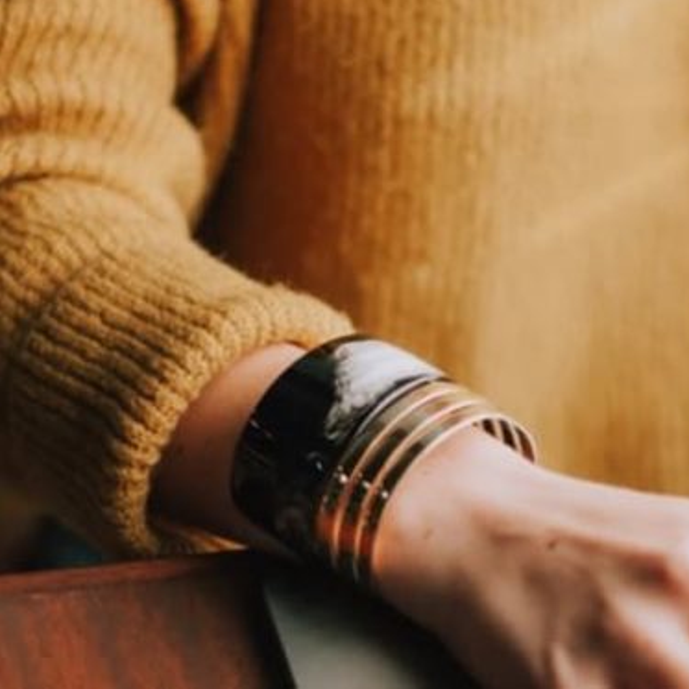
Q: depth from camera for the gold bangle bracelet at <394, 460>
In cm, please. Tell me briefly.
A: The camera is separated from the gold bangle bracelet at <394, 460> by 78.8 cm.
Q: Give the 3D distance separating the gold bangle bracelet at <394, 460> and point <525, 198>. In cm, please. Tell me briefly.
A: The estimated distance from point <525, 198> to the gold bangle bracelet at <394, 460> is 24.0 cm.
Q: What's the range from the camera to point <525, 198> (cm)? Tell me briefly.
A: In camera coordinates, point <525, 198> has a depth of 101.0 cm.
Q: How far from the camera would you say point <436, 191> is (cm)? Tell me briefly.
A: Point <436, 191> sits 98.9 cm from the camera.
